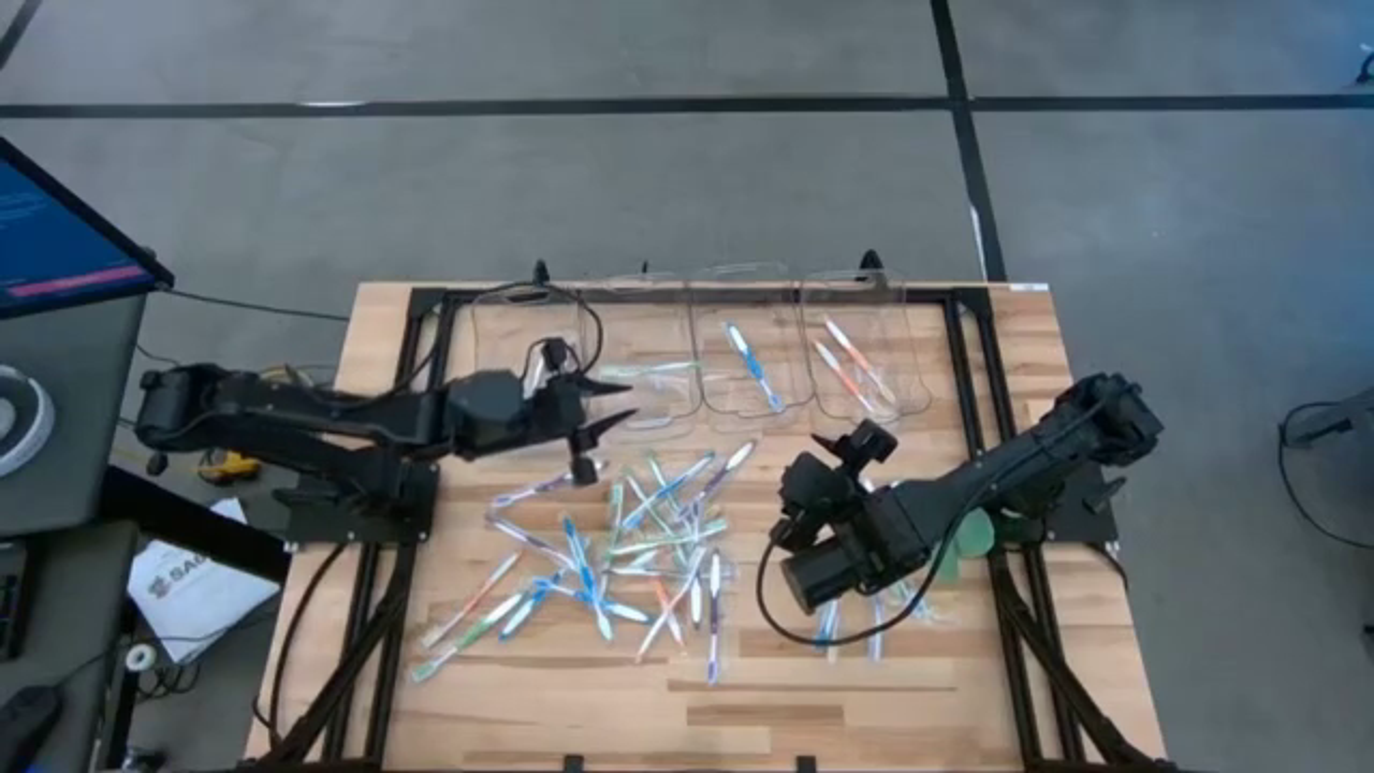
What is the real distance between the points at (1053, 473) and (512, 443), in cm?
63.7
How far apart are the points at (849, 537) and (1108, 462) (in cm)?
25.5
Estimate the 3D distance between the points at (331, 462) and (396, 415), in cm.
17.6
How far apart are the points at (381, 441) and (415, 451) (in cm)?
4.1
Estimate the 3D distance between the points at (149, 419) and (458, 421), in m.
0.298
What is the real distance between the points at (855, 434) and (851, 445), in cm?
1.3
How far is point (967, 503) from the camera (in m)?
0.626
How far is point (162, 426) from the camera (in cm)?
68.7
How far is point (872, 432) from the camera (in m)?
0.761
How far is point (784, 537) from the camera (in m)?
0.791
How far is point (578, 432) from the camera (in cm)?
81.4
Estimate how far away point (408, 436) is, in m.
0.743
